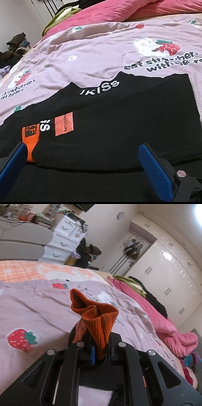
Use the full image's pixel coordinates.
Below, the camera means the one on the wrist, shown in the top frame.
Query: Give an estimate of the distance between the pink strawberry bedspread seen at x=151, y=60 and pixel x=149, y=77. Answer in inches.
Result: 3.4 inches
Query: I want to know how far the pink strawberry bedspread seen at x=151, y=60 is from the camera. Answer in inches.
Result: 13.5 inches
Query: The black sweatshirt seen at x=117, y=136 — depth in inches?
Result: 8.1 inches
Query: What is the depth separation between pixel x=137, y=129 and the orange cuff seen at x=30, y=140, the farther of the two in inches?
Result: 1.7 inches
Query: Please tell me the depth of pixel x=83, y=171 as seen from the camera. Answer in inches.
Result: 7.0 inches
